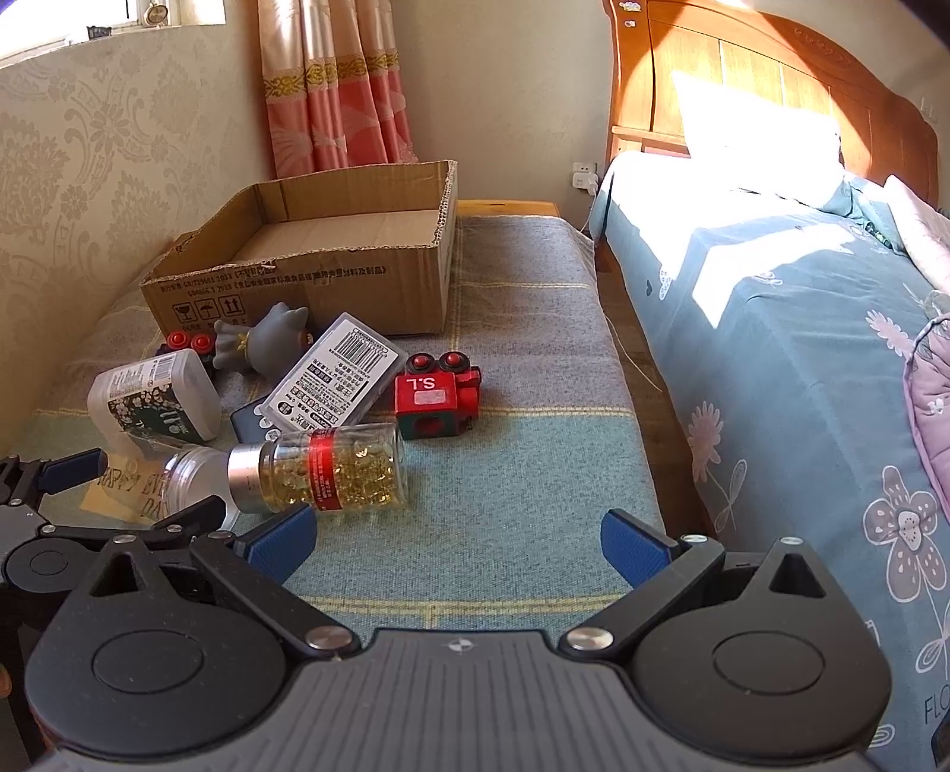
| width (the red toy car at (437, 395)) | 5 centimetres. |
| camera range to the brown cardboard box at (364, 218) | 47 centimetres. |
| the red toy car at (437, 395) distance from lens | 25 centimetres. |
